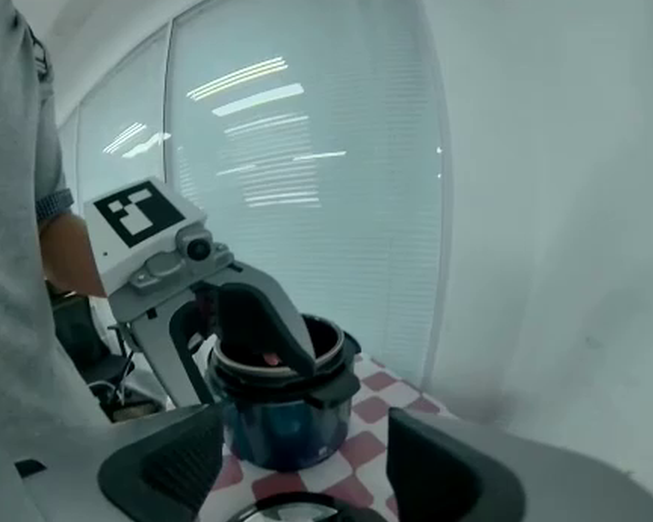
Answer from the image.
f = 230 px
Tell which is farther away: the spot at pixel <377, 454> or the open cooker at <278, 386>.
The spot at pixel <377, 454>

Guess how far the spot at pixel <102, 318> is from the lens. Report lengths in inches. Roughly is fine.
~49 inches

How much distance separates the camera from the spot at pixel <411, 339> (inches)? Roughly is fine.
~28 inches

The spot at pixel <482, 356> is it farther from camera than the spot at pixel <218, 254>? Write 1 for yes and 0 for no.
1

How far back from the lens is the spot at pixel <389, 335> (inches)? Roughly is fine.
~29 inches

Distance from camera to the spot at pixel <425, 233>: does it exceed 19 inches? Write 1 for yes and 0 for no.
1

